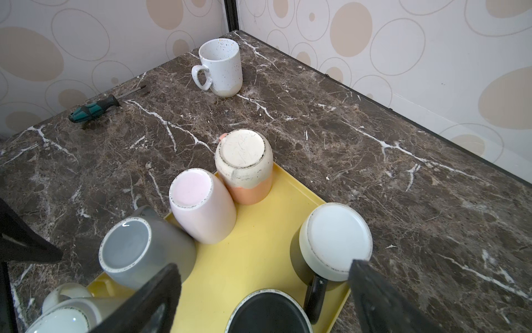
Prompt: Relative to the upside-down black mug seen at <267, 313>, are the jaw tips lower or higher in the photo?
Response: The jaw tips are higher in the photo.

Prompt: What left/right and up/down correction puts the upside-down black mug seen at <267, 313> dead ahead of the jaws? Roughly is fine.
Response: Move 0 centimeters right and 10 centimeters down to align with the upside-down black mug seen at <267, 313>.

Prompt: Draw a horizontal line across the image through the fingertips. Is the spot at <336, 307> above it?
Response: No.

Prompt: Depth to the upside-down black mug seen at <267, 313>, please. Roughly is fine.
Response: I'd say 17 centimeters.

